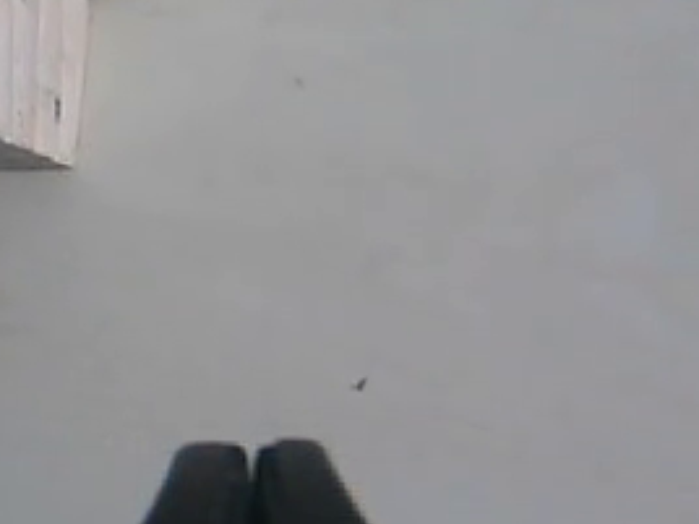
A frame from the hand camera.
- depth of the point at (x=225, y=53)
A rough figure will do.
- roughly 33 centimetres
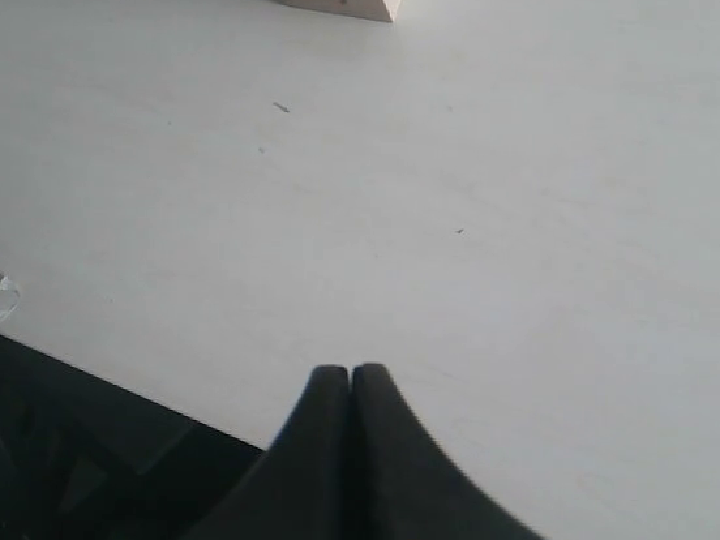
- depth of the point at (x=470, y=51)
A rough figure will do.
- roughly 40 centimetres
